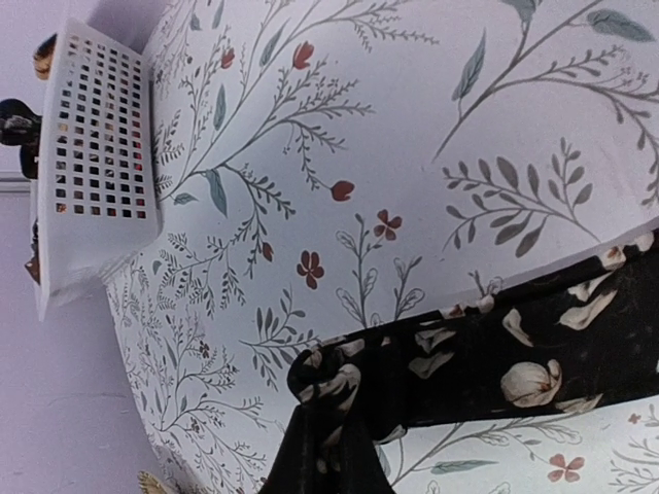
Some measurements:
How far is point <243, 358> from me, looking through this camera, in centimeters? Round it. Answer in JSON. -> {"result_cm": 20}
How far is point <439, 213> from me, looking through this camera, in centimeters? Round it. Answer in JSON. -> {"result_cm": 12}
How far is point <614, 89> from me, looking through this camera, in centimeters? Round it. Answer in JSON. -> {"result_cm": 7}
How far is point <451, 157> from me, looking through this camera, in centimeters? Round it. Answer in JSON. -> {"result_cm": 11}
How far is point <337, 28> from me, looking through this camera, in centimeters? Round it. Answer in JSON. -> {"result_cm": 14}
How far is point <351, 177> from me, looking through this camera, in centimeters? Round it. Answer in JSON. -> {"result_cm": 14}
